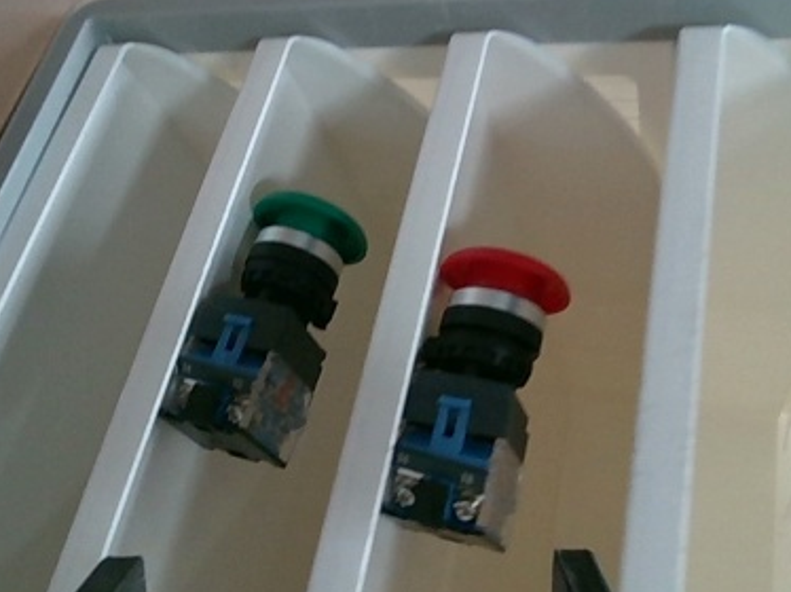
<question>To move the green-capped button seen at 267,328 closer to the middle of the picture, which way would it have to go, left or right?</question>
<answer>right</answer>
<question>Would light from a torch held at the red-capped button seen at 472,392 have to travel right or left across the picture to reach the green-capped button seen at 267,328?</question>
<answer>left</answer>
